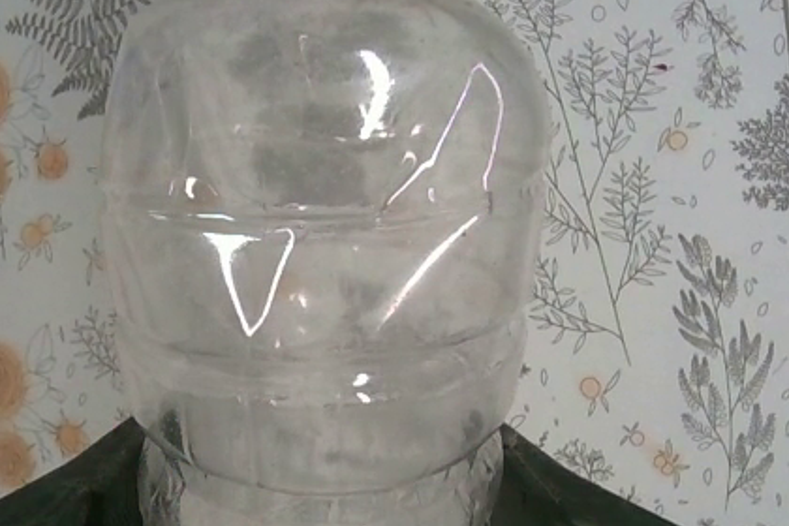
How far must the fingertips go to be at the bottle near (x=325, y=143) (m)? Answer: around 0.071 metres
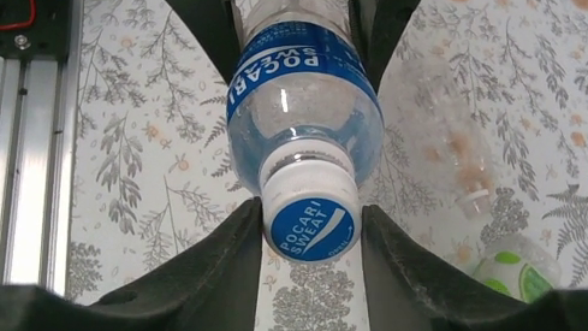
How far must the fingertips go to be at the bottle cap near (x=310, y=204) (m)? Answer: around 0.015 metres
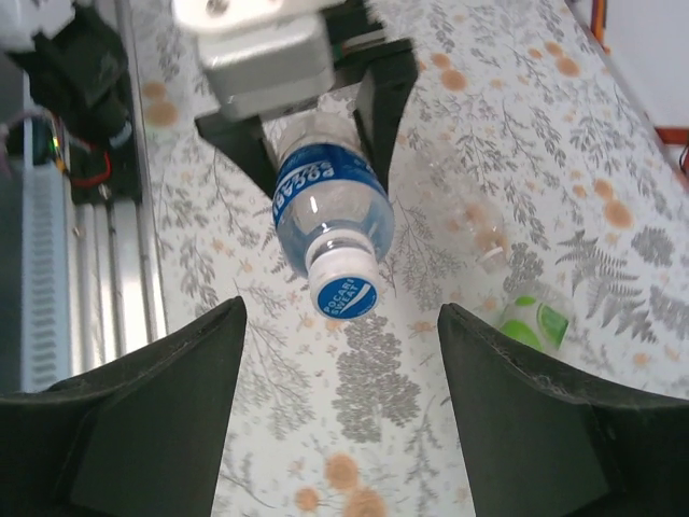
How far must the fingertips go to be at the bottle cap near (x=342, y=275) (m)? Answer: around 0.023 metres
